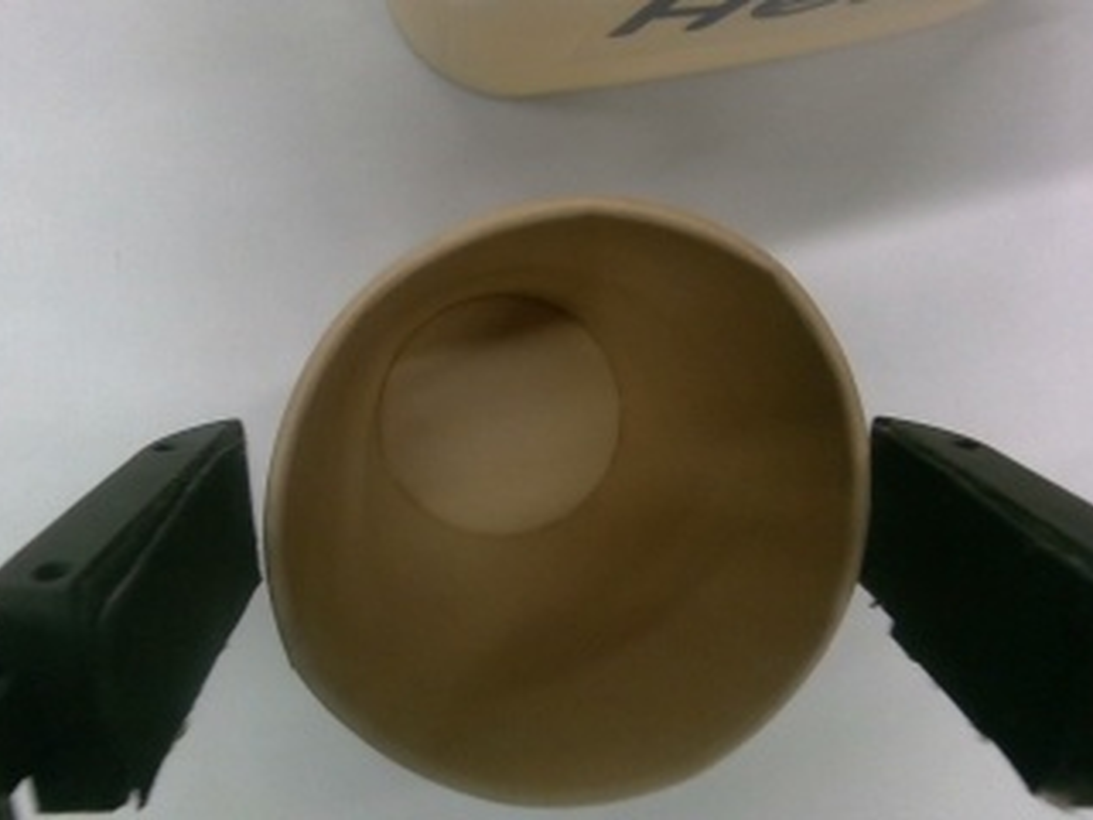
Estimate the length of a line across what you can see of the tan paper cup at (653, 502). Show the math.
Physical size: about 6.2 cm
Opposite edges: (268, 502), (865, 502)
Size in the image = 865 - 268 = 597 px
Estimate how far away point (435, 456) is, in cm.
16.1
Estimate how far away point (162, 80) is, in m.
0.146
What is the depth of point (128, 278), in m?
0.152
